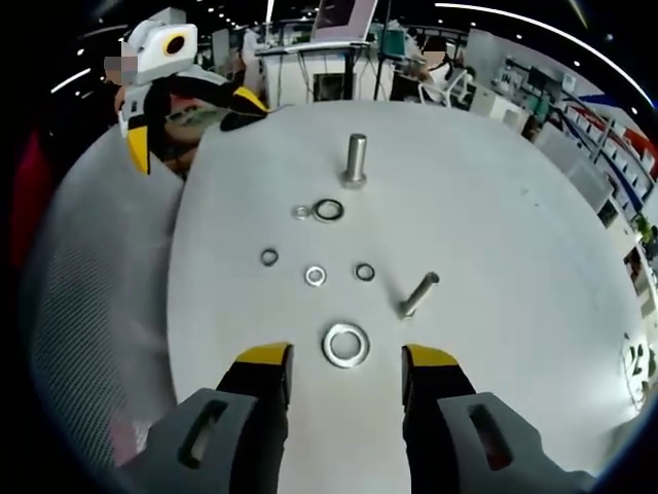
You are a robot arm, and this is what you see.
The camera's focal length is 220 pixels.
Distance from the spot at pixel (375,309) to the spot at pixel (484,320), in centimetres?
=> 10.9
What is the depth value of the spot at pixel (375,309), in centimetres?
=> 17.1
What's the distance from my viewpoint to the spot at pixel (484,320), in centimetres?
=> 16.4
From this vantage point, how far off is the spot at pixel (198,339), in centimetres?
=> 14.6
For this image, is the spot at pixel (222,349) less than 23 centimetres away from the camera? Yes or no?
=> yes
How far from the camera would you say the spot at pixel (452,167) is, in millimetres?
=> 314
